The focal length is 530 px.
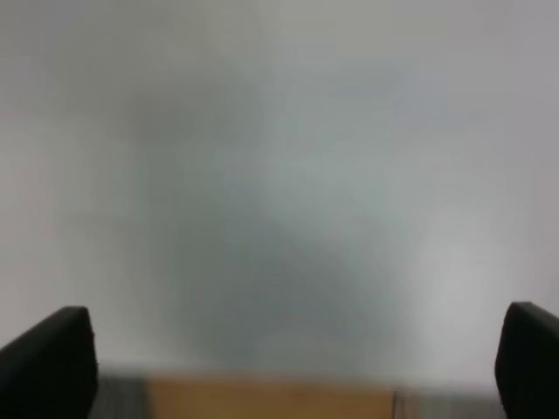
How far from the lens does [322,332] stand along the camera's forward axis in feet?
0.751

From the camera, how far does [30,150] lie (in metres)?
0.199

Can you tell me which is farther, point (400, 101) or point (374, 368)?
point (374, 368)

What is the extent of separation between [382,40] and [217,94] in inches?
2.28

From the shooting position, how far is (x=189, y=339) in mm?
237

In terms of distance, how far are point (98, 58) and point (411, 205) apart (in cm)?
12.3

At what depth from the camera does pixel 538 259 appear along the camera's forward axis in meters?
0.204

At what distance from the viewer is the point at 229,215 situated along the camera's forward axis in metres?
0.206

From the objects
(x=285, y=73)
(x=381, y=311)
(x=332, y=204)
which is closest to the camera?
(x=285, y=73)

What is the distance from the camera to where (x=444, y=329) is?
0.223m

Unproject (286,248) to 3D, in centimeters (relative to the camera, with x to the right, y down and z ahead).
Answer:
(0.1, 1.4, 21.1)

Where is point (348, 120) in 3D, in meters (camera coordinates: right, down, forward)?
(0.022, -0.032, 0.186)

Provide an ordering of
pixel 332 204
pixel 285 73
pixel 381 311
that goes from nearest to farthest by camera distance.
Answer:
pixel 285 73 → pixel 332 204 → pixel 381 311

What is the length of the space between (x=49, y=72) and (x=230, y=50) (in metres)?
0.064

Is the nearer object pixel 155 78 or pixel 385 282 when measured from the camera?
pixel 155 78

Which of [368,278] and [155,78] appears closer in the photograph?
[155,78]

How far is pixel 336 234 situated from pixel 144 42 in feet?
0.320

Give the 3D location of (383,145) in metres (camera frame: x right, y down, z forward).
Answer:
(0.035, -0.024, 0.189)

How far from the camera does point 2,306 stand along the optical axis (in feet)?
0.783

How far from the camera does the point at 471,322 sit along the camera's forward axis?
22.0 cm

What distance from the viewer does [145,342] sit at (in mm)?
240

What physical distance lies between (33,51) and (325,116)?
0.102 meters

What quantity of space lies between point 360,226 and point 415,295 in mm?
39
